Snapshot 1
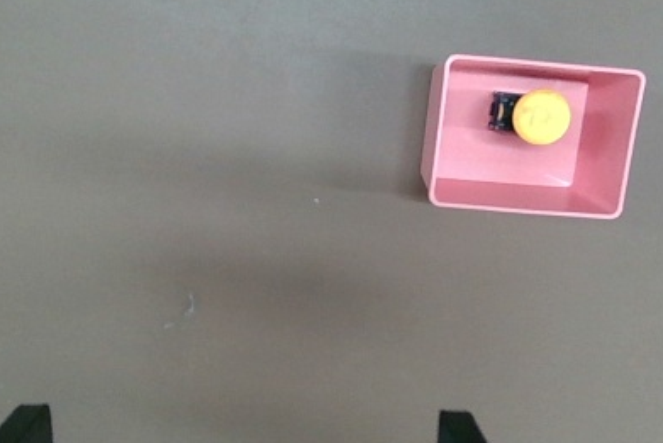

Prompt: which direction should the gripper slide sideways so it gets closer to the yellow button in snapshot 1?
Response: right

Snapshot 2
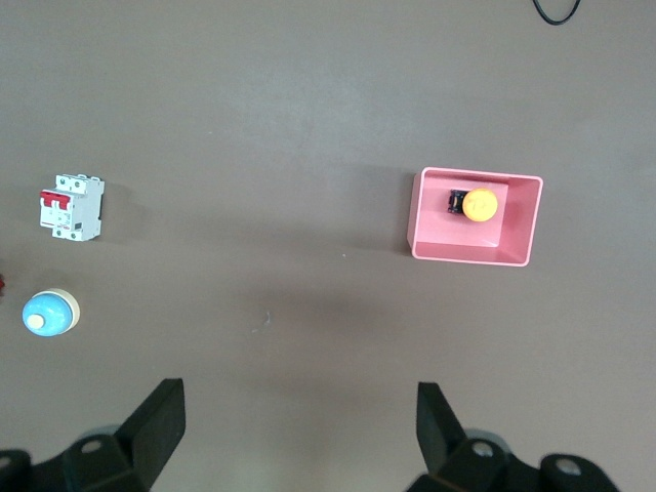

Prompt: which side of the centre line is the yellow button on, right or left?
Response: right

